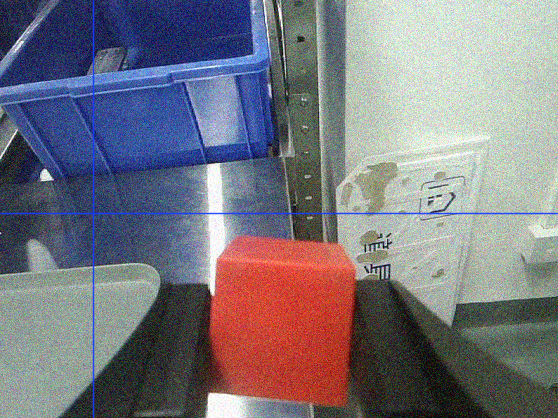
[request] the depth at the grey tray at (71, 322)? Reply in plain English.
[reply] 37.5cm or so.
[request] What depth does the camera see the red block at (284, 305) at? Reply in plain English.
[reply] About 9.7cm.
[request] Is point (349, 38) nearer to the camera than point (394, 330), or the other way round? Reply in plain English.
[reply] Point (394, 330), it seems.
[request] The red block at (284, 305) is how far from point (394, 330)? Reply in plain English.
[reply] It's about 2.4cm.
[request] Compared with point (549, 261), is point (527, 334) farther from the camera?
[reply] yes
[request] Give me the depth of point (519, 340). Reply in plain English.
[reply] The depth is 129.0cm.
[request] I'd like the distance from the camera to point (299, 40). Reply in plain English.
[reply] Somewhere near 64.4cm.
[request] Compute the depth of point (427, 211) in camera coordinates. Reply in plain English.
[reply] I'd say 96.2cm.
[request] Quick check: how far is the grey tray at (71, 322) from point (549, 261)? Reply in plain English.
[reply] Looks like 110.9cm.
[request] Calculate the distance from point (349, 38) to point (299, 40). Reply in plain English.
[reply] Straight line: 13.0cm.
